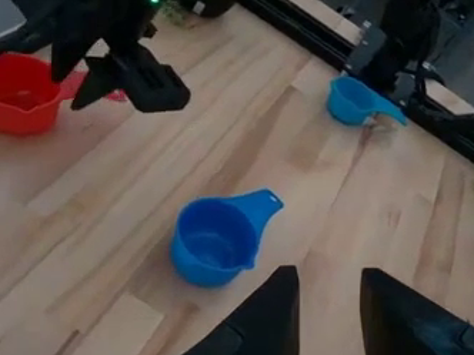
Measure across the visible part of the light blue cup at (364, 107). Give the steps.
Physical size ≈ 6.0 cm
Edges: (353, 124), (374, 93)
Size in pixels = √((374 − 353)² + (124 − 93)²) = 37 px
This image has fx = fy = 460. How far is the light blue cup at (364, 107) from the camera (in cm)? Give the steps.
Depth = focal length × physical size ÷ size in pixels = 460 × 6.0 ÷ 37 = 74.6 cm
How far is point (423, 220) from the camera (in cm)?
65.8
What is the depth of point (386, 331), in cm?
8.6
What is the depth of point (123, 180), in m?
0.479
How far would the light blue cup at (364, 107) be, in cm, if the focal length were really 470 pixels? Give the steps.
Depth = focal length × physical size ÷ size in pixels = 470 × 6.0 ÷ 37 = 76.2 cm
